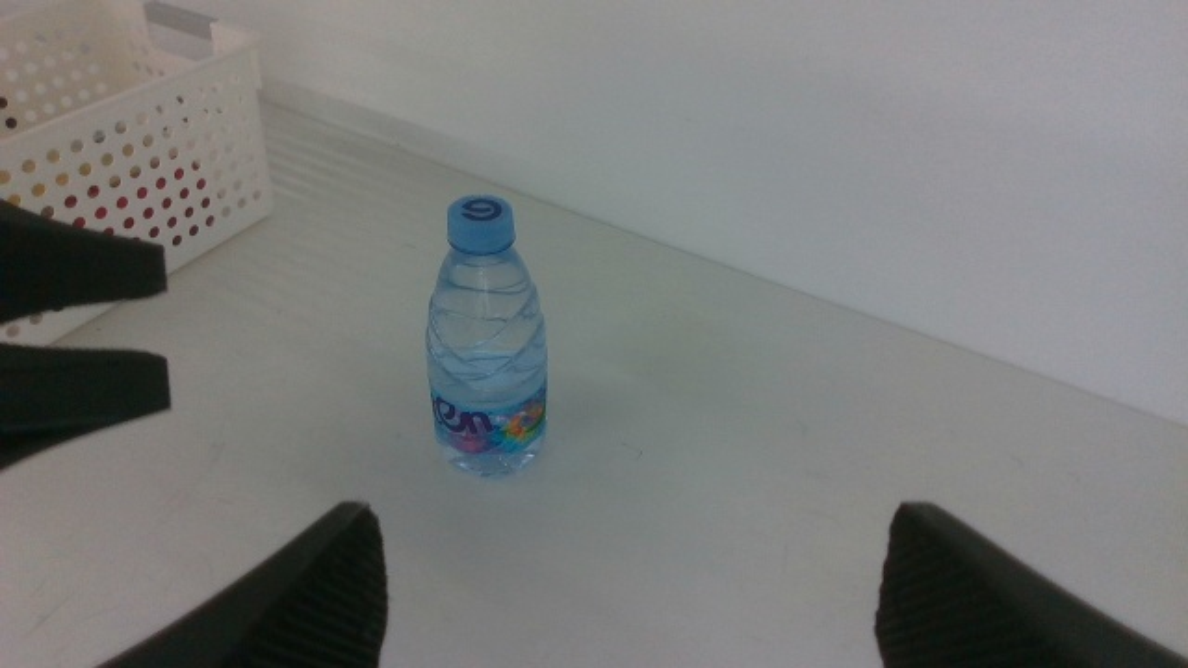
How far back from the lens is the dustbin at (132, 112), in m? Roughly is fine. ~0.54 m
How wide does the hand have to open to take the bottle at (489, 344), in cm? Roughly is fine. ~6 cm
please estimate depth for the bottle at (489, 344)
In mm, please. ~420 mm
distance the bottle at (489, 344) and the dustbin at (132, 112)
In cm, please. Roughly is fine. ~31 cm
